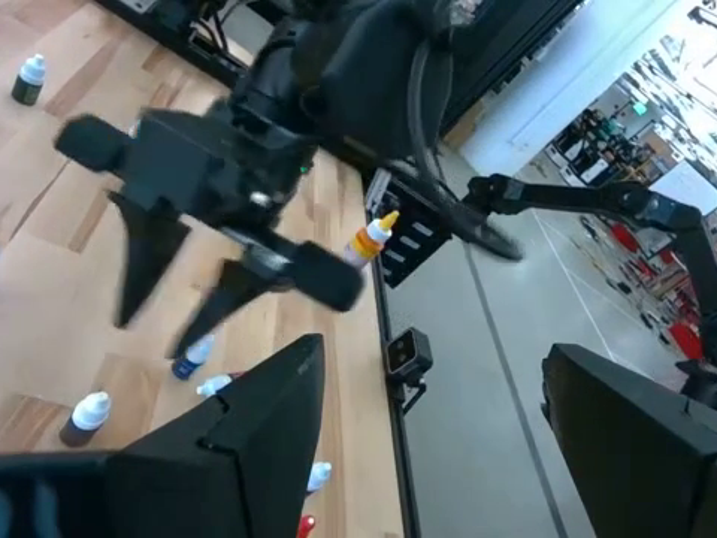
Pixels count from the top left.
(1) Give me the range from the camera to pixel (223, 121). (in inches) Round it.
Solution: around 10 inches
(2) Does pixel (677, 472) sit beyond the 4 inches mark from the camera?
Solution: no
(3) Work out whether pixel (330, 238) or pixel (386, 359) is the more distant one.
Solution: pixel (330, 238)
